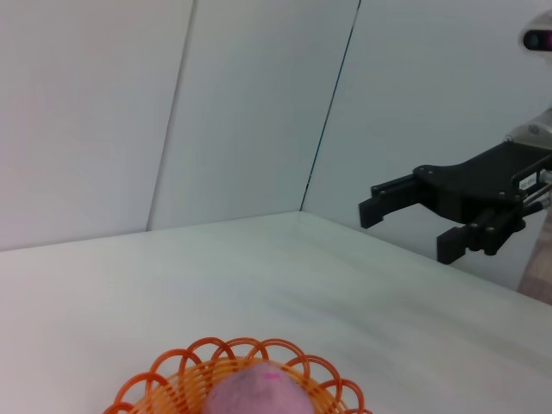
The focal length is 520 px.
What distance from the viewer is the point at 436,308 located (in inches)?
24.09

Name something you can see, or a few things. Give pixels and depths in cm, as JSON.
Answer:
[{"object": "peach", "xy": [260, 392], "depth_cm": 26.6}, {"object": "basket", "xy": [185, 372], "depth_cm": 30.7}]

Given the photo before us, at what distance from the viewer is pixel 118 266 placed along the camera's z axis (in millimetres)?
503

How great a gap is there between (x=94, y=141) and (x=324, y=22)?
40.8 centimetres

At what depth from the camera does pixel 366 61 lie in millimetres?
826

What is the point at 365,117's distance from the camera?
0.836 m

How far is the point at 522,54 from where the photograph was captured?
2.385ft

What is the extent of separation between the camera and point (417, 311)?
23.00 inches

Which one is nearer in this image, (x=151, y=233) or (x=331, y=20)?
(x=151, y=233)

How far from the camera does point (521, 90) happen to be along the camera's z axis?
2.409ft

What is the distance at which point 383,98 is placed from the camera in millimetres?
820

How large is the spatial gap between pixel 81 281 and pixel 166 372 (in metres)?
0.142

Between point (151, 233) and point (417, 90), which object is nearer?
point (151, 233)

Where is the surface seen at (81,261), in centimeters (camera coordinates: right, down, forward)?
(-17.6, 4.9, 49.4)

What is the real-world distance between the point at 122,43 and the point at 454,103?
0.492 metres

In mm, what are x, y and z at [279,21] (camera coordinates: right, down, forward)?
(11, -242, 677)

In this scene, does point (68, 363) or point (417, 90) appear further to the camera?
point (417, 90)

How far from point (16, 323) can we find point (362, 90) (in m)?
0.624
